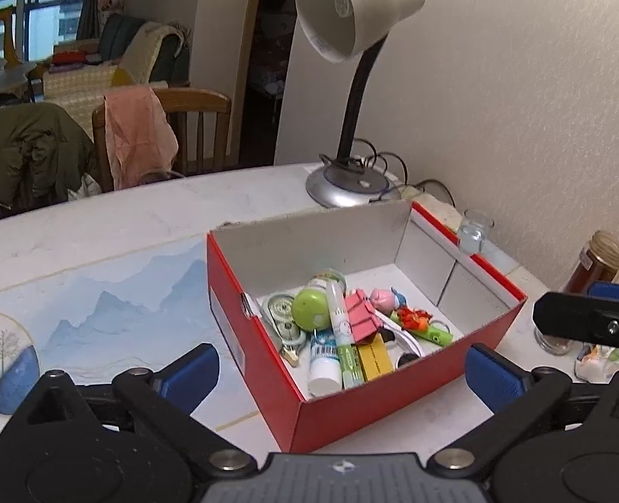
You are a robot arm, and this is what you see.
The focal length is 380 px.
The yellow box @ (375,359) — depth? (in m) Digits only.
0.375
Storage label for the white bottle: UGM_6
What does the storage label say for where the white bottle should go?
The label for the white bottle says UGM_6.
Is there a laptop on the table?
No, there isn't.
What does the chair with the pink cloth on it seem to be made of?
Wood
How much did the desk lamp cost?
The photo can't show that.
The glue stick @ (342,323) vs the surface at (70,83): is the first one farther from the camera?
no
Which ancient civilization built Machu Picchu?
The Inca
